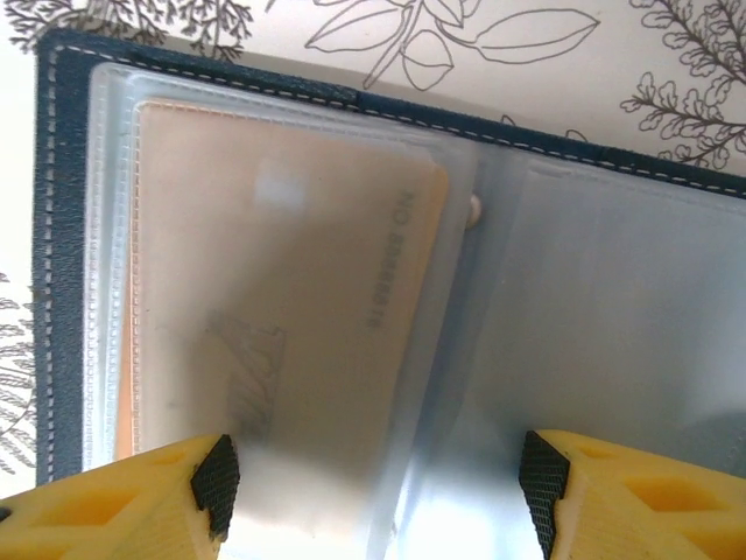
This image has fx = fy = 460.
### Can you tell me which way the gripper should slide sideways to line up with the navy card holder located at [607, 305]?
right

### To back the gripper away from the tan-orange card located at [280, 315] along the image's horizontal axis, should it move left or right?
right

